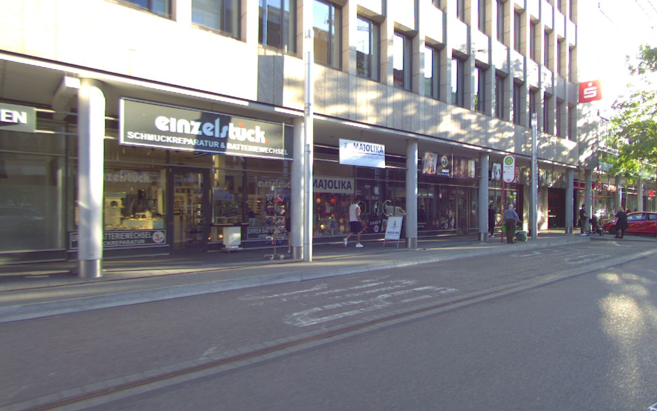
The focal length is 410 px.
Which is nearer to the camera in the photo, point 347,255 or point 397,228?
point 347,255

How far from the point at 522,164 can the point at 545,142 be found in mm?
2148

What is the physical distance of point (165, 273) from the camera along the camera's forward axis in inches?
344

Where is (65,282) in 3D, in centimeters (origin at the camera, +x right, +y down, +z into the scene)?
(-481, 137, 752)

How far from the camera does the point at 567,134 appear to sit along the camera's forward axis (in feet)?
75.8

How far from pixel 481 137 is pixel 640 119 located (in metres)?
12.5

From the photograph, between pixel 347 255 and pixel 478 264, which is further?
pixel 347 255

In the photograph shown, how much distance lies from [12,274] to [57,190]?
9.03 feet

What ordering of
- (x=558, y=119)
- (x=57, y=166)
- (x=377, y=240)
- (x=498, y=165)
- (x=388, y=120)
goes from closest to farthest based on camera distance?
(x=57, y=166) → (x=388, y=120) → (x=377, y=240) → (x=498, y=165) → (x=558, y=119)

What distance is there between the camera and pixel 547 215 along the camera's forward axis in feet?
95.0

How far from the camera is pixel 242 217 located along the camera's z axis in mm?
13584

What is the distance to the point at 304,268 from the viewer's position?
8.84 m

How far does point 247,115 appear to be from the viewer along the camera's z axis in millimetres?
10420

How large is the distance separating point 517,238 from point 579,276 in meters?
7.88

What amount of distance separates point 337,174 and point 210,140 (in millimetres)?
7427

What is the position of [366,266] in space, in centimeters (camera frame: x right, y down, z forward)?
(94, 144, 993)

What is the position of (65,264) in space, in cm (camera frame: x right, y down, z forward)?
(-621, 135, 971)

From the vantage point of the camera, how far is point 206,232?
12988mm

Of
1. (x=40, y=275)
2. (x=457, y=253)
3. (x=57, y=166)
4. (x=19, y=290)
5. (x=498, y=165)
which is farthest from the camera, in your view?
(x=498, y=165)

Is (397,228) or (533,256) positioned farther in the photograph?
(397,228)

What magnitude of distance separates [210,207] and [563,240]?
49.3 feet

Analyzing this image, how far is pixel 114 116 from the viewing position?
8.49 meters

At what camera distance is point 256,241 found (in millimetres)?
14140
